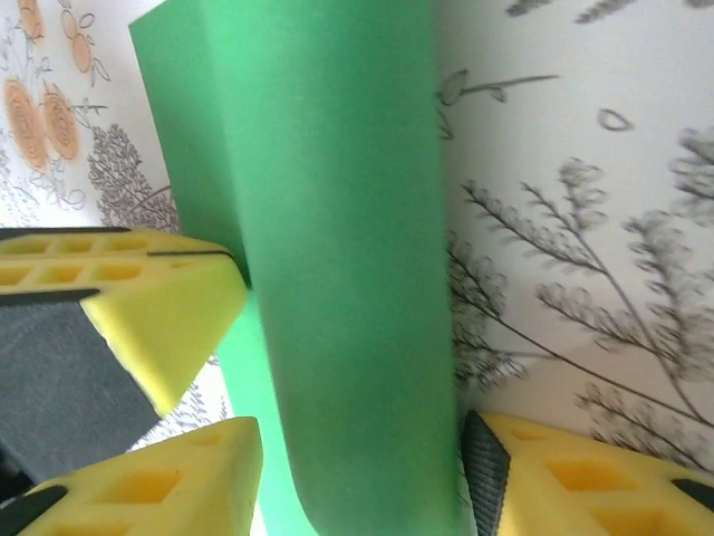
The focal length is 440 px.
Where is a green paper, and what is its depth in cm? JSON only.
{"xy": [330, 101], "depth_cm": 6.5}
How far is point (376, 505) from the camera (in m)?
0.09
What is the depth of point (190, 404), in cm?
18.2
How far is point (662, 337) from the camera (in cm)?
6.6
